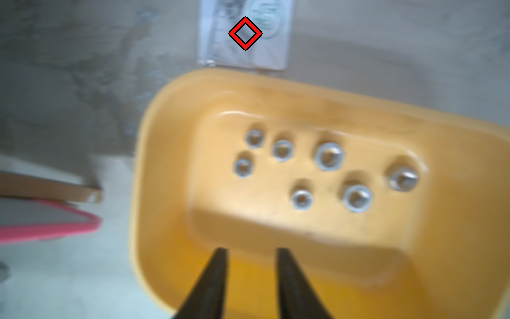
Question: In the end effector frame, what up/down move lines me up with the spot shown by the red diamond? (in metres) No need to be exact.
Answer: 0.11 m up

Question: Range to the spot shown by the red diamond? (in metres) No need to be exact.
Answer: 0.16 m

